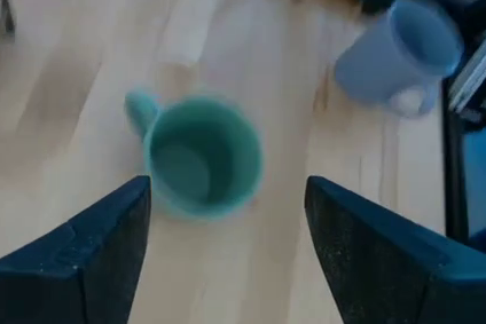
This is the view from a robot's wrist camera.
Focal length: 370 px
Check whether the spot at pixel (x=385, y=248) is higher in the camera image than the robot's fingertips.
No.
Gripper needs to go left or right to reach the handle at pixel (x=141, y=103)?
Left.
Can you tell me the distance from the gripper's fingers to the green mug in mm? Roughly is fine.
Approx. 241 millimeters.
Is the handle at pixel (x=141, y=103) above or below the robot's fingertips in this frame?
Above.
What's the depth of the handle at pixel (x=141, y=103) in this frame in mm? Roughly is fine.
Approx. 281 millimeters.
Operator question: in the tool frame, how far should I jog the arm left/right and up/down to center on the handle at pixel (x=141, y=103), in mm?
49 millimeters to the left / 25 millimeters down.
